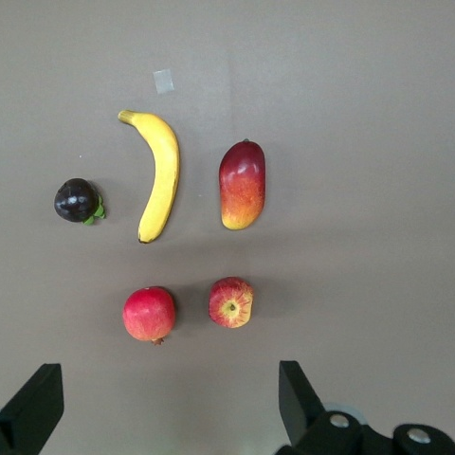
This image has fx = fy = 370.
Which edge of the photo, left or right, is the banana nearer to?
Options: left | right
left

From the camera's view, a person staring at the elongated red-yellow fruit seen at [243, 165] hears 'look at the banana'. Which way do they turn, right or left?
Options: left | right
left

To place a cup beside the apple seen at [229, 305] on the side away from the red fruit seen at [148, 313], should it go left or right of the apple in the image?
Options: left | right
right

If the red fruit seen at [148, 313] were moved slightly leftward in the frame, would it get farther from the elongated red-yellow fruit seen at [243, 165] in the image?
Options: yes | no
yes

A horizontal line sweeps down the photo from the top edge. Which of the red fruit seen at [148, 313] or the banana does it touch first?
Options: the banana | the red fruit
the banana

